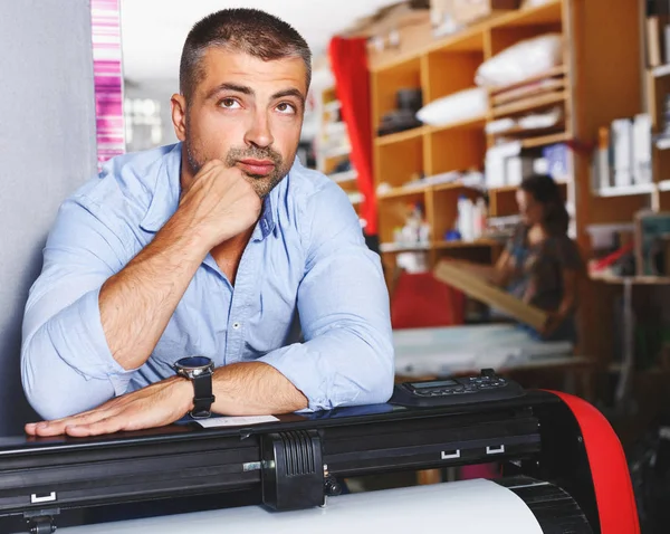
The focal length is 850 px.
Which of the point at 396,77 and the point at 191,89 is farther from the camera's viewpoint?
the point at 396,77

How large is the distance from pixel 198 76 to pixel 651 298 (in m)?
3.18

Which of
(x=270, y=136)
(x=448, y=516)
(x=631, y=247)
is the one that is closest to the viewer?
(x=448, y=516)

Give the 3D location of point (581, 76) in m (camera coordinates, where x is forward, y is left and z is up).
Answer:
(4.28, -1.24, 0.96)

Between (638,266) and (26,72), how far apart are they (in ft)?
9.81

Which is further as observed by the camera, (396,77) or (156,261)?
(396,77)

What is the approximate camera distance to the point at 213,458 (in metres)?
0.85

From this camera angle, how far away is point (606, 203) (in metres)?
4.33

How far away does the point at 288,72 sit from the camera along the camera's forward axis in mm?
1292

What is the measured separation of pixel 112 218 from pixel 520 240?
2932 millimetres

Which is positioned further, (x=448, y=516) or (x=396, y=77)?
(x=396, y=77)

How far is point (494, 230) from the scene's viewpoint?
16.2ft

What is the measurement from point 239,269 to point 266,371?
0.25m

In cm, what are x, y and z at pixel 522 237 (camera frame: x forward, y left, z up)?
(394, -87, 14)

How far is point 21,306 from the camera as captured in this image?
1.30 meters

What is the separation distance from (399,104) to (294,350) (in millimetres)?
5466

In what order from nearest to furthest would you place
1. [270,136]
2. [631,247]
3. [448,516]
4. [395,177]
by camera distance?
[448,516], [270,136], [631,247], [395,177]

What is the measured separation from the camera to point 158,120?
1711mm

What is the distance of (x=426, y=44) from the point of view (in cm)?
596

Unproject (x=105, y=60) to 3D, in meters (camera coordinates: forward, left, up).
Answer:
(1.51, 0.41, 0.37)

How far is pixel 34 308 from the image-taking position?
3.67 feet

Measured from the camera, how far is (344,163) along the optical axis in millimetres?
7156

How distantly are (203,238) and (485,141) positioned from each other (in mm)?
4872
